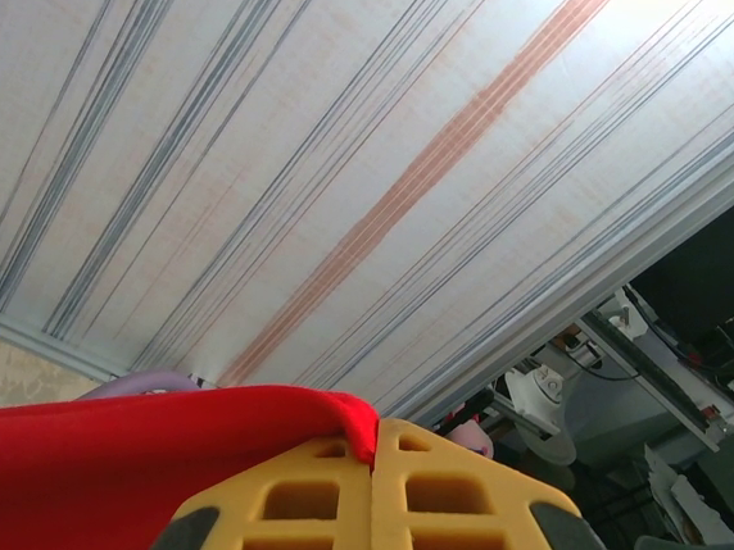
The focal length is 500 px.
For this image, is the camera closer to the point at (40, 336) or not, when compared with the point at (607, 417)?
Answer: yes
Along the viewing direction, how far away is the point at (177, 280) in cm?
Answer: 60.1 centimetres
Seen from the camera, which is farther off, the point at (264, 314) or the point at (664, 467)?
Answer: the point at (664, 467)
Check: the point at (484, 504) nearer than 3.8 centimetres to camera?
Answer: no
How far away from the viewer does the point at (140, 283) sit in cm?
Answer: 60.1 centimetres
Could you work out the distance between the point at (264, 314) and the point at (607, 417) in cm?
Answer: 243.2 centimetres
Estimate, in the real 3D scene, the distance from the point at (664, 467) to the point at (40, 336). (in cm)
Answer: 219.1 centimetres
